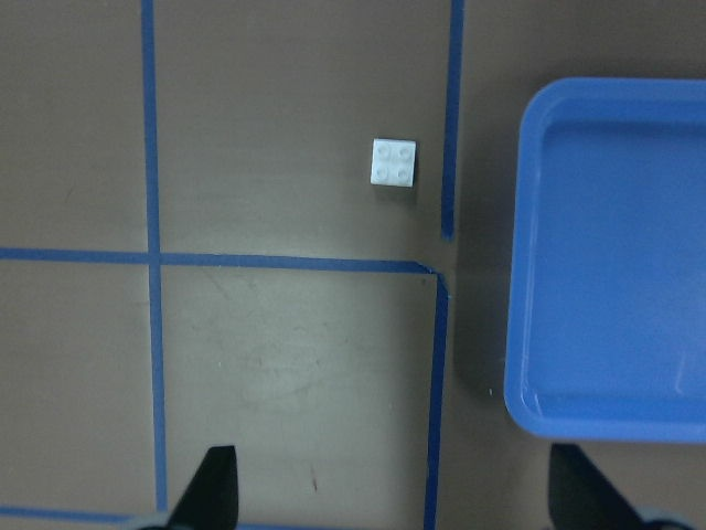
### Whether the blue tray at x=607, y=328 is to the gripper's right.
Yes

### Give me the depth of the blue tray.
I'd say 16.4 inches.

